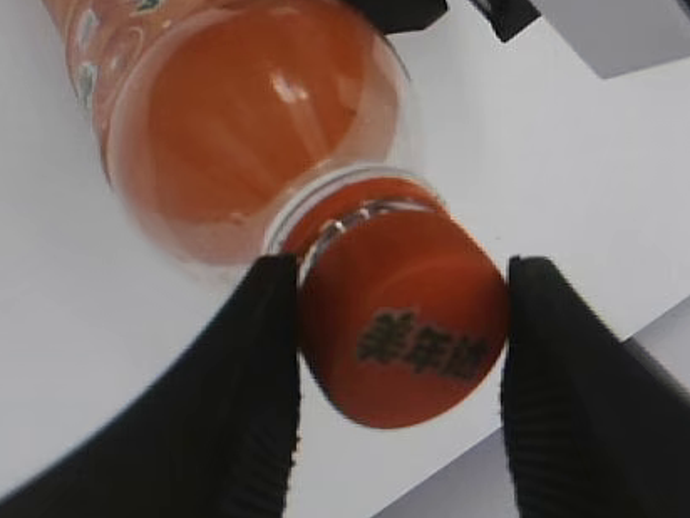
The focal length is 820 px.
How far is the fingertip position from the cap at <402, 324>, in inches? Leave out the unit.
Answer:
0.6
